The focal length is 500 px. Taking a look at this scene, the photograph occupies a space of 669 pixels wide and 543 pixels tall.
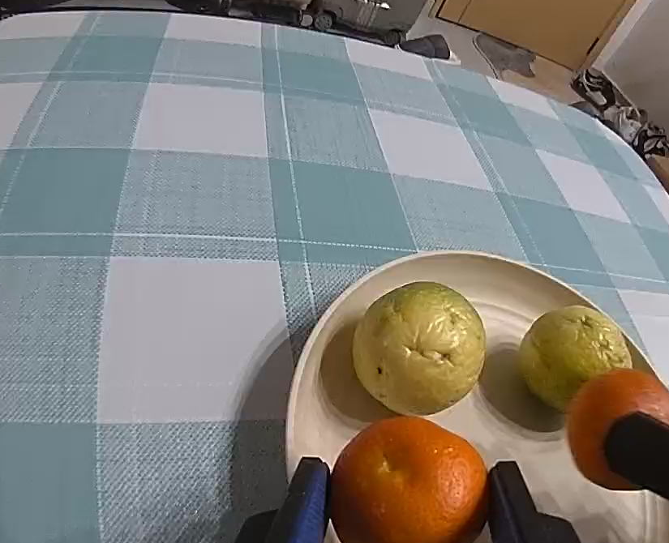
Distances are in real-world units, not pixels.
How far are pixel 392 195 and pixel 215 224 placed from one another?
0.114m

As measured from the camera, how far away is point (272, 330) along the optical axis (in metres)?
0.219

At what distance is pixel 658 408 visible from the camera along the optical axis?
0.135 meters

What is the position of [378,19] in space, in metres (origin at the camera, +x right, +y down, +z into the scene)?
(0.124, -0.907, 1.620)

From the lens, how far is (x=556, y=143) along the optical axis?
451mm

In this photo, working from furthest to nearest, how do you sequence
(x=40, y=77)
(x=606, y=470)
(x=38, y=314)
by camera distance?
(x=40, y=77) > (x=38, y=314) > (x=606, y=470)

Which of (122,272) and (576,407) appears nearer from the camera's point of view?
(576,407)

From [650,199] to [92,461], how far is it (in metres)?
0.543

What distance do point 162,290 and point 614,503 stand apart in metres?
0.240

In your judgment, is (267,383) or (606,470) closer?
(606,470)

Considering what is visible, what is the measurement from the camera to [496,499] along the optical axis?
0.098 metres

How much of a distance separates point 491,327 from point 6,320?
0.771ft

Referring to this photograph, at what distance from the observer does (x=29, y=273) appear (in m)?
0.201

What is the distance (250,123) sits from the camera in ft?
1.034

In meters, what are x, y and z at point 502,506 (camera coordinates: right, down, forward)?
(0.035, 0.049, 0.092)

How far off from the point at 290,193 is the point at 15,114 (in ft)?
0.645

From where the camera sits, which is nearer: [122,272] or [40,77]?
[122,272]

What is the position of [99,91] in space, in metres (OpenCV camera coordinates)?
(-0.163, -0.127, 0.300)

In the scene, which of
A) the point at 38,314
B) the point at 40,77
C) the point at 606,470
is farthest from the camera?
the point at 40,77

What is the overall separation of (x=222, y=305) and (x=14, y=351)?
97 mm

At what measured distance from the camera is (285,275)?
24.1cm

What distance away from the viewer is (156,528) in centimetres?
15.1

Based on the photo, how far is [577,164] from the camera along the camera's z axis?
438mm
